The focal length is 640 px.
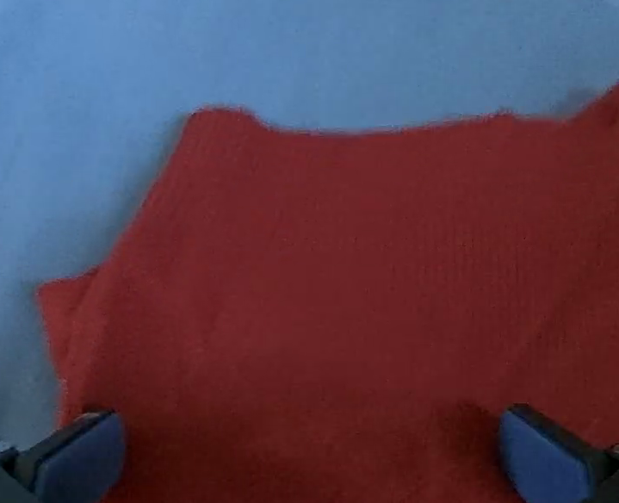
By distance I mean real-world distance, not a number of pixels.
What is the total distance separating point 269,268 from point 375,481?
6.6cm

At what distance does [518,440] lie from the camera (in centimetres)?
12.9

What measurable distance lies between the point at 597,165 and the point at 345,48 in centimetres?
10.2

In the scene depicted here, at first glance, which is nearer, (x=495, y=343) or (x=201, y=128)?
(x=495, y=343)

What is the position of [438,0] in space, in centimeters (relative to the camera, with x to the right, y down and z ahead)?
(5.4, -10.6, 25.1)

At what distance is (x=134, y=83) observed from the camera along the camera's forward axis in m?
0.225

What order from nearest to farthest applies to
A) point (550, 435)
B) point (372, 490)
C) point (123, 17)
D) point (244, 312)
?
point (550, 435), point (372, 490), point (244, 312), point (123, 17)

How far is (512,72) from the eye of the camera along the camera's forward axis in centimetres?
22.5

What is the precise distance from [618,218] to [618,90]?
0.204 ft

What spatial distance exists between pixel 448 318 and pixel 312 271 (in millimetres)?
39

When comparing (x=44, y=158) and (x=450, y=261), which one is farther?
(x=44, y=158)

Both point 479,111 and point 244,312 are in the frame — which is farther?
point 479,111

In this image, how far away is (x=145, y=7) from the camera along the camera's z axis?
25.2 centimetres

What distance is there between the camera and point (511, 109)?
215 mm

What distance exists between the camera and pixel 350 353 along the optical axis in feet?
0.529

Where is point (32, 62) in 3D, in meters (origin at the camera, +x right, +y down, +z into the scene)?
(-0.113, -0.078, 0.236)

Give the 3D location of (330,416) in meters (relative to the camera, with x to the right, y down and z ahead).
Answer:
(0.005, 0.040, 0.151)

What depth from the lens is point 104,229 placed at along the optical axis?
0.189 m

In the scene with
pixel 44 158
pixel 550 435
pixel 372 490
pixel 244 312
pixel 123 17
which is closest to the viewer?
pixel 550 435

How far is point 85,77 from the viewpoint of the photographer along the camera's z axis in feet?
0.749

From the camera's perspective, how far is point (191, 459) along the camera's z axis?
14.7 centimetres

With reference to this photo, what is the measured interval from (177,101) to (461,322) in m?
0.125

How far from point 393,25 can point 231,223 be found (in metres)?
0.113
